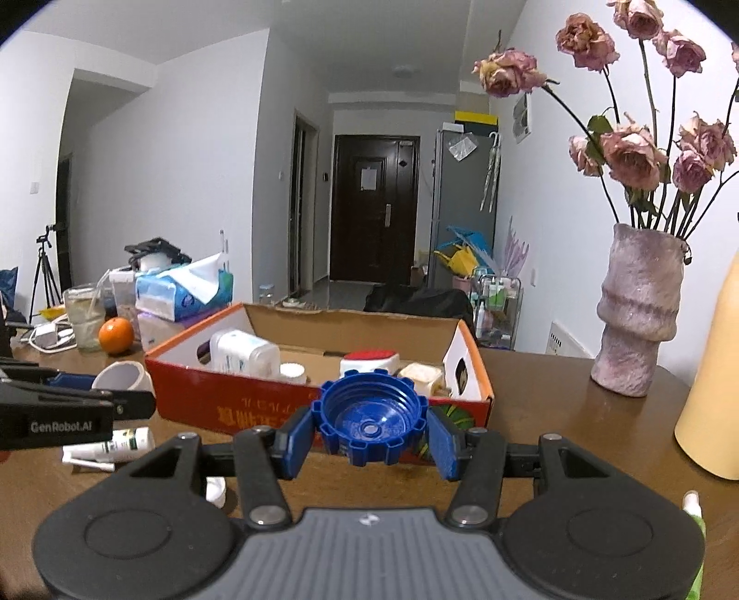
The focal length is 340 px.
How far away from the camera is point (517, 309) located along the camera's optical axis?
1.85 m

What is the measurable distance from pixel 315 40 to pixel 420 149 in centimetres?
214.8

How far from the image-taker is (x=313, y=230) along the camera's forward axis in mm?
3969

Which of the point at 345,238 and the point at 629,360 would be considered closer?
the point at 629,360

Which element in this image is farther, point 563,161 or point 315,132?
point 315,132

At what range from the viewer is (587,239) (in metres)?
1.03

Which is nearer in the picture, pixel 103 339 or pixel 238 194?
pixel 103 339

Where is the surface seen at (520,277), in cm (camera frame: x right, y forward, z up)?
(89.0, 189.3, 33.2)

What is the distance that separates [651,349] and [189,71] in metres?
3.65

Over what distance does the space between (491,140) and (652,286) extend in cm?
273.4

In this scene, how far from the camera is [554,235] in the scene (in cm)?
136.4

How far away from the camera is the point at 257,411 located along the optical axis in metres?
0.28

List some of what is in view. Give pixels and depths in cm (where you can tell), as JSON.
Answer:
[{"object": "white spray bottle", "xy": [111, 447]}, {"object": "blue bottle cap", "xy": [370, 423], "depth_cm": 14.7}, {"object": "green spray bottle", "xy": [693, 513]}, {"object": "yellow bottle", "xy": [714, 383]}]

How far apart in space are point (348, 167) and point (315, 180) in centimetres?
75.6

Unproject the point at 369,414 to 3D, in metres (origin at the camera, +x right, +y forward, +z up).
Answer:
(-0.001, 0.152, -0.037)

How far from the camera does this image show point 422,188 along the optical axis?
4.27 metres

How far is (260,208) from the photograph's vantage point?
2673 millimetres

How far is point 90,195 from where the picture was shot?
8.549 feet
